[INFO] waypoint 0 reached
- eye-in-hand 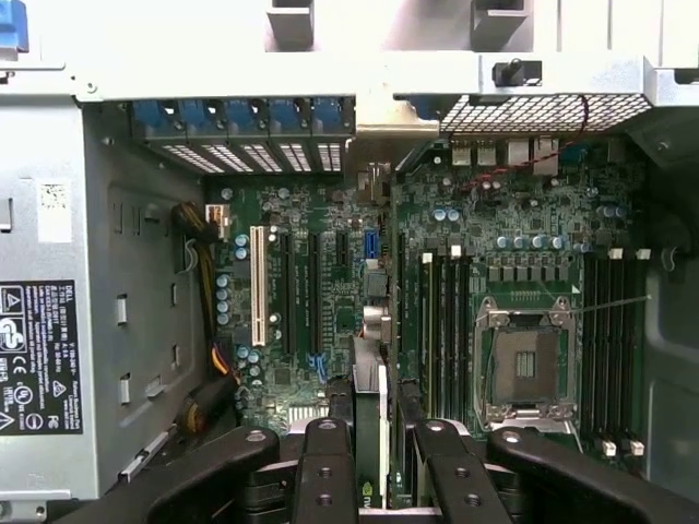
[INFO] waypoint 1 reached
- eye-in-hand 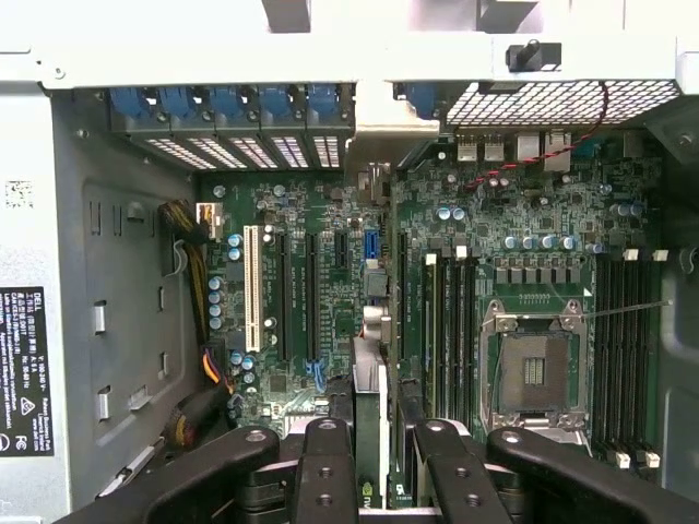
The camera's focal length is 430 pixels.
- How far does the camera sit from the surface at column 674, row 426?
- Maybe 296 millimeters.
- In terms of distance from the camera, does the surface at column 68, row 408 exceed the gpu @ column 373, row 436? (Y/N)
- Y
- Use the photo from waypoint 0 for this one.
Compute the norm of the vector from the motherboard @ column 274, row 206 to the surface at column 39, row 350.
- Close to 177 millimeters.
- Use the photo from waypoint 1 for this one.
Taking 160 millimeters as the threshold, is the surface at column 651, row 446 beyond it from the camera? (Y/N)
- Y
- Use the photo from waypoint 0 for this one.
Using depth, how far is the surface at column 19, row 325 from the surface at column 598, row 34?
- Straight line: 420 millimeters.
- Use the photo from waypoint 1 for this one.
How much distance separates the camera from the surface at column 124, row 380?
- 204 millimeters, roughly.
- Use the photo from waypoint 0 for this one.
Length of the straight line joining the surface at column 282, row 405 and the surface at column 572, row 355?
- My estimate is 221 millimeters.
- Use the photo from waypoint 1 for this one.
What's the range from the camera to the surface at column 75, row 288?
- Looks like 168 millimeters.
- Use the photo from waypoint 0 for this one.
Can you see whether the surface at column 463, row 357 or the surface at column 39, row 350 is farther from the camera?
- I'd go with the surface at column 463, row 357.
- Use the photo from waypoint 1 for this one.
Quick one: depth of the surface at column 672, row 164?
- About 290 millimeters from the camera.
